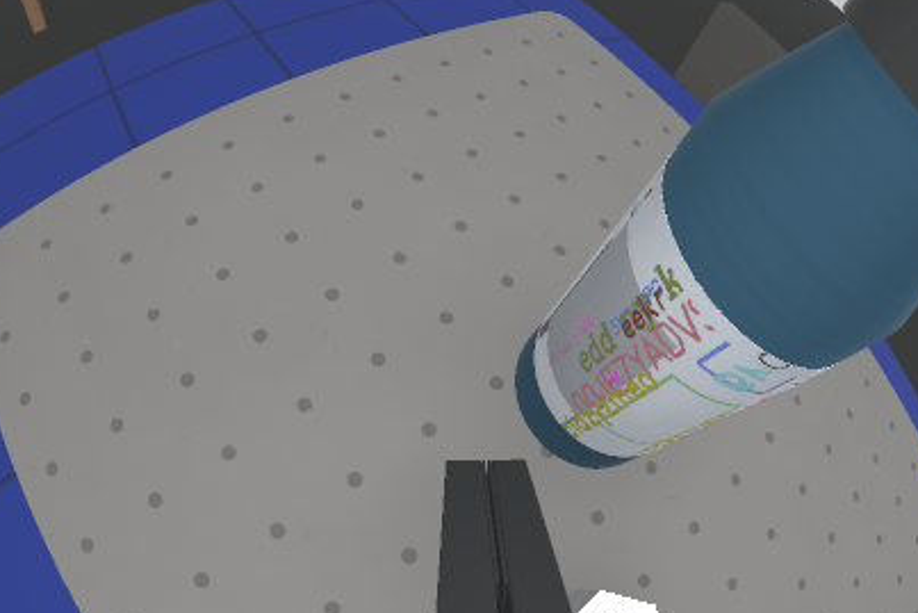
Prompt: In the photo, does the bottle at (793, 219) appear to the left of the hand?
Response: No.

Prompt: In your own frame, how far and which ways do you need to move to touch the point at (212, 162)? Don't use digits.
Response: Left: three inches, then up: three inches, then forward: two inches.

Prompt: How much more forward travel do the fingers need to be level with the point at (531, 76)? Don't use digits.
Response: Four inches.

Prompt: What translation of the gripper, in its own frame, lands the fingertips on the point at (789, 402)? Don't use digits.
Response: Right: four inches, then up: zero inches, then forward: one inch.

